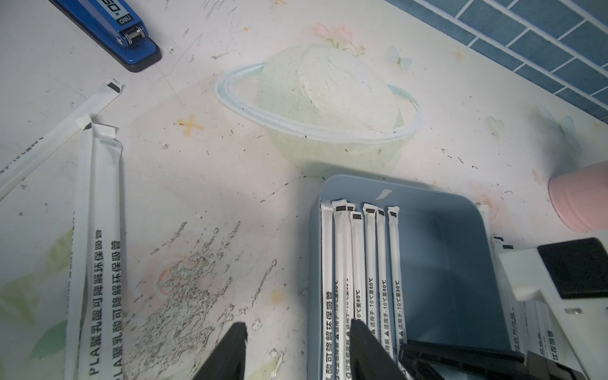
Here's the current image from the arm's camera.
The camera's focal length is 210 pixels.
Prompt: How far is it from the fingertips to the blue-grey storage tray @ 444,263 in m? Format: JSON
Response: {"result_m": 0.223}

